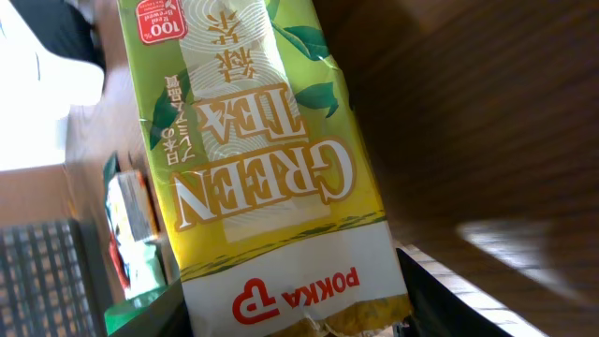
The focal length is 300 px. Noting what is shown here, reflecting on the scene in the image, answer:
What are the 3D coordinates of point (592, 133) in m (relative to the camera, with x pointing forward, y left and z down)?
(0.066, -0.065, -0.007)

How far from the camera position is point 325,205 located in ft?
0.25

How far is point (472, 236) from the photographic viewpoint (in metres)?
0.09

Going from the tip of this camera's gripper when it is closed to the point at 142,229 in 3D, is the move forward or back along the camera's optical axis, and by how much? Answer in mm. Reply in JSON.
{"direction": "forward", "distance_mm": 215}

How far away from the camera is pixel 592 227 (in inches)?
2.71

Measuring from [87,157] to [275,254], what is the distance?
68.2cm

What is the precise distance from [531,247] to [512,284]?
1.2 centimetres

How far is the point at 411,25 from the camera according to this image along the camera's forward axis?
9.1 centimetres

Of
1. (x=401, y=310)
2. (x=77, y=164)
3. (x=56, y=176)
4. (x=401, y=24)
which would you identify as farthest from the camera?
(x=56, y=176)

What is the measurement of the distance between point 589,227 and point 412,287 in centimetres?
4.2

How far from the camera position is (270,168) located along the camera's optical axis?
0.08 metres

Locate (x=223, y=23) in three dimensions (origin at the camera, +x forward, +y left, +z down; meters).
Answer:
(0.088, 0.021, -0.042)

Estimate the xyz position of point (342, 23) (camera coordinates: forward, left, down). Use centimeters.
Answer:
(11.0, -1.6, -5.2)

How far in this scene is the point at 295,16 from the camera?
0.09 meters

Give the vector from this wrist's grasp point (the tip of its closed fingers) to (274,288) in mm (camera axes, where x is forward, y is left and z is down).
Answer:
(-23, 5, -6)

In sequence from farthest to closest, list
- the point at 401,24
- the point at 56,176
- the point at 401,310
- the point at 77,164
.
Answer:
the point at 56,176 > the point at 77,164 > the point at 401,24 > the point at 401,310

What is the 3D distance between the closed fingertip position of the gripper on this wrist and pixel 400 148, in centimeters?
5.4

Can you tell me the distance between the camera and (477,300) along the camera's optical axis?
6.3cm

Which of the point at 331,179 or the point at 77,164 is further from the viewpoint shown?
the point at 77,164

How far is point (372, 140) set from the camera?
10.9 cm

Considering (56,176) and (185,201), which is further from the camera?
(56,176)

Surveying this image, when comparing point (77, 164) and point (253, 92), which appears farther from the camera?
point (77, 164)

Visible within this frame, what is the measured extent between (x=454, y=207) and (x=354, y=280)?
0.135 ft

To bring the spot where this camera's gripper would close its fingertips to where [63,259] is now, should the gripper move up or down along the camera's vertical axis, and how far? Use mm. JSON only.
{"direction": "down", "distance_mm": 162}

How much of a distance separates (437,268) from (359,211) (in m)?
0.04

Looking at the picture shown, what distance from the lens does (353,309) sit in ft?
0.23

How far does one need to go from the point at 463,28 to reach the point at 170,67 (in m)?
0.08
